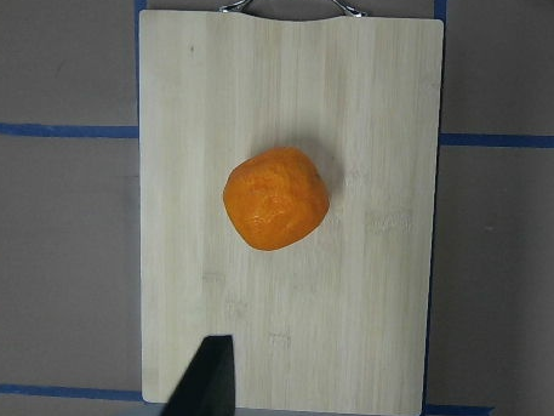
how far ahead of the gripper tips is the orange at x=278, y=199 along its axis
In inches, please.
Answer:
9.2 inches.
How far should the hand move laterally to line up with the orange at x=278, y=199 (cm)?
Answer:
6.8 centimetres left.
